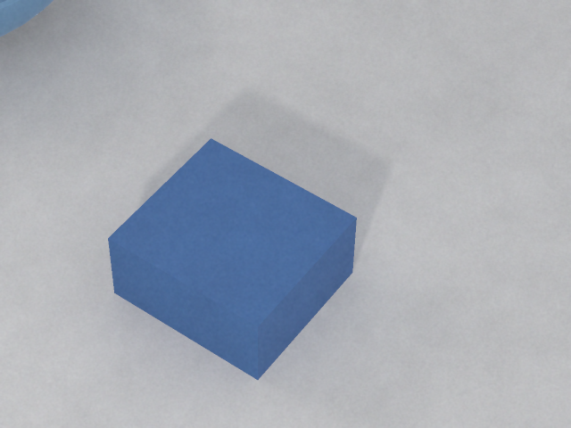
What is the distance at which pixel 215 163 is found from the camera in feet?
1.728

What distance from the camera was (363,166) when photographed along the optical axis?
56.7 cm

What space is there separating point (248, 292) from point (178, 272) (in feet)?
0.078

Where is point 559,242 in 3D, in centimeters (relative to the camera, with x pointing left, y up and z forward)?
(-9.7, -1.0, 54.4)

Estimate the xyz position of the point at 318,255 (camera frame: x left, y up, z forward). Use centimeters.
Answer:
(-1.1, -1.3, 50.1)

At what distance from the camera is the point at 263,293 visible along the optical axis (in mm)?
491

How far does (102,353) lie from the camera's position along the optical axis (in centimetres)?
51.1

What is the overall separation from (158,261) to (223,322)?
29mm

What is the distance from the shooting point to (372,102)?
58.8 centimetres

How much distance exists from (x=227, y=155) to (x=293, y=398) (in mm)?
87

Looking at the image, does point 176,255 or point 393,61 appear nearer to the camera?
point 176,255

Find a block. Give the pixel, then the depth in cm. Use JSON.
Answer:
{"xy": [233, 257], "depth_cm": 50.0}

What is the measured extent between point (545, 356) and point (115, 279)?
14.6cm

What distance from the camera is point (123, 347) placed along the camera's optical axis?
0.513m

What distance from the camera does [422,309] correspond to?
524 millimetres

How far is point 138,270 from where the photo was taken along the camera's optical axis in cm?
50.6

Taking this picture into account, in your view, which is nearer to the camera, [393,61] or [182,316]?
[182,316]

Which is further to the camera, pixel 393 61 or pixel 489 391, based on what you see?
pixel 393 61
